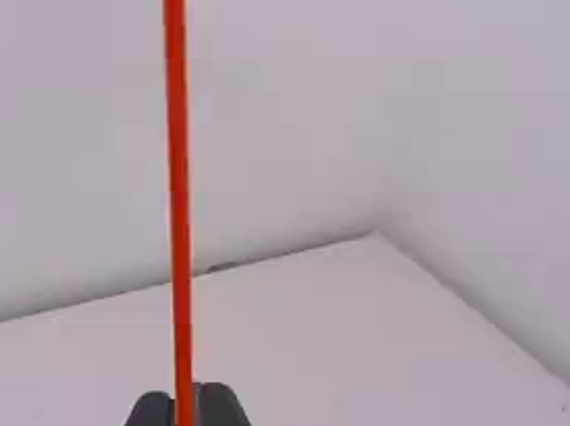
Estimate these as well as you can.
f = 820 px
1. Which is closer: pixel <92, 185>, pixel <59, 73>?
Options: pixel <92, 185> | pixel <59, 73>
pixel <59, 73>
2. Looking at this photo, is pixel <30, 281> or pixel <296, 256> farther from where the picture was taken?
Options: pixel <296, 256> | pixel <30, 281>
pixel <296, 256>
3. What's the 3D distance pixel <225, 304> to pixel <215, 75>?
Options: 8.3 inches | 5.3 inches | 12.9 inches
8.3 inches
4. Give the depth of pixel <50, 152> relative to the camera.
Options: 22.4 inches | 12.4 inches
22.4 inches
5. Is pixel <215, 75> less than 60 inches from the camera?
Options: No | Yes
Yes
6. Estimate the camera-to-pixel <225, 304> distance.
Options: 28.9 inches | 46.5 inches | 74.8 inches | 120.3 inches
28.9 inches
